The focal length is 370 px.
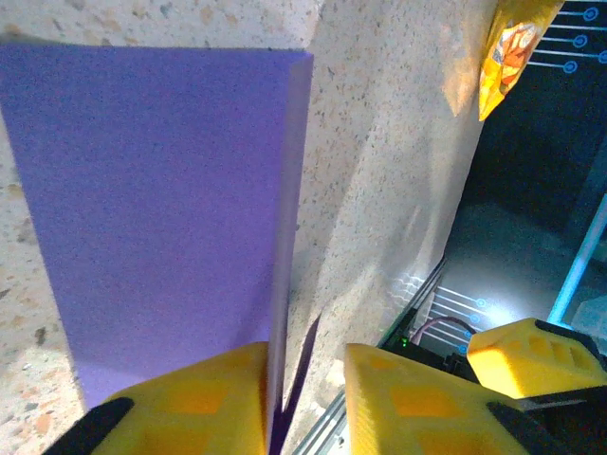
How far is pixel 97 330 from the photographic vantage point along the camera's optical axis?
0.291ft

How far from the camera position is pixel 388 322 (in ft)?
1.40

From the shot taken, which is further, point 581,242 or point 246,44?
point 581,242

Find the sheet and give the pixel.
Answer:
[153, 190]

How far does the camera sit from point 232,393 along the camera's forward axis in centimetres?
6.7

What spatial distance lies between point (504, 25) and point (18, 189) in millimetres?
414

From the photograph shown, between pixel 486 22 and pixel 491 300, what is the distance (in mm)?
502

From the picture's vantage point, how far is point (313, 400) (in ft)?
0.89

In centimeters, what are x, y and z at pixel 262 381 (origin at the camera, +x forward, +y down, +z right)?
(7.1, 3.0, -0.8)

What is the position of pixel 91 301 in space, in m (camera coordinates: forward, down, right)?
(0.085, 0.017, -0.049)

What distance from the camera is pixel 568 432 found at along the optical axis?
191mm

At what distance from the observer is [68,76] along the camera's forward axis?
6.9cm

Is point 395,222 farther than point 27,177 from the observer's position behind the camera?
Yes

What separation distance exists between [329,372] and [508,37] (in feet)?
1.10

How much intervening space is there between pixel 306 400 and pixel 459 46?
1.007ft

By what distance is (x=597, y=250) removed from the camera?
592 millimetres

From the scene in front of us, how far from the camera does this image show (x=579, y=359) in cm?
18.2

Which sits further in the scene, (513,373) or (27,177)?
(513,373)
